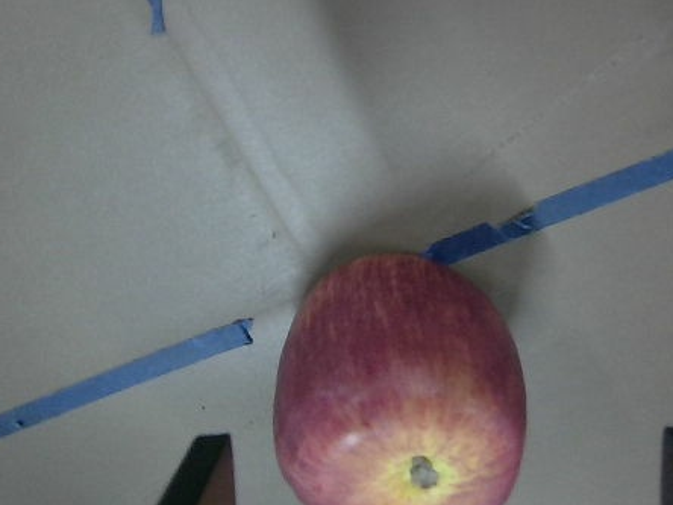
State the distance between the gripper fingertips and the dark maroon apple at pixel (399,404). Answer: about 20 mm
